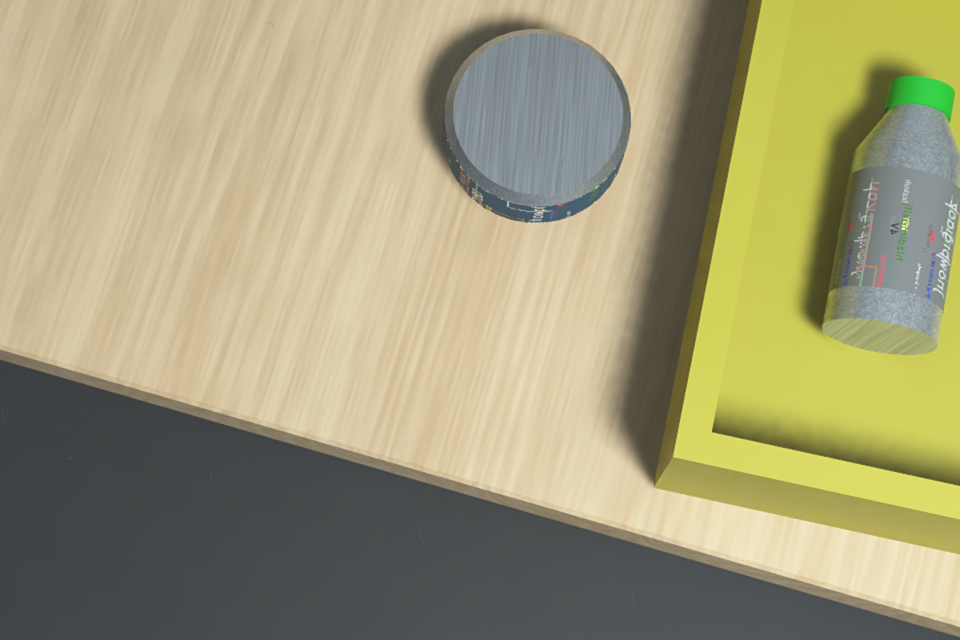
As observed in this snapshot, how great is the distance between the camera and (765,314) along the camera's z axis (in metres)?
0.966

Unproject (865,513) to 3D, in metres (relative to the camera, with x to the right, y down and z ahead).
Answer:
(0.165, 0.083, 0.902)

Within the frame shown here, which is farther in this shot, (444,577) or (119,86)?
(444,577)

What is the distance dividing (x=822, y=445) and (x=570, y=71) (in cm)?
20.4

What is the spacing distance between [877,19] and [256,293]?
322 mm

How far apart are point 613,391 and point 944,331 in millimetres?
155

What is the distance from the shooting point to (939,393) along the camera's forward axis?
0.960 meters

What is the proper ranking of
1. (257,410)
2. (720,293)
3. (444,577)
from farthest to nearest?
(444,577), (257,410), (720,293)

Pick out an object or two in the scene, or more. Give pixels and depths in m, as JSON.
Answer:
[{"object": "bottle", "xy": [898, 226], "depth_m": 0.925}]

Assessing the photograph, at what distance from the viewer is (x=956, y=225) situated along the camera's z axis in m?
0.942

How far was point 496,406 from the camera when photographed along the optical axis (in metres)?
0.955

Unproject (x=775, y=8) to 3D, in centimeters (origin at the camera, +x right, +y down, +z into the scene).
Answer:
(13.0, -13.7, 92.6)

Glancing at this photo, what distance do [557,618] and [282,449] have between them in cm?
25.5

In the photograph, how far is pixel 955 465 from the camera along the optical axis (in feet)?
3.122

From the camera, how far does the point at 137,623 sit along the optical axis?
5.367ft

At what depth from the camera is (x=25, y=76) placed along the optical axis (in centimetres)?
98.7

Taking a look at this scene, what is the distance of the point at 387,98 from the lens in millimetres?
990

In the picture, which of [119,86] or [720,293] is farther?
[119,86]
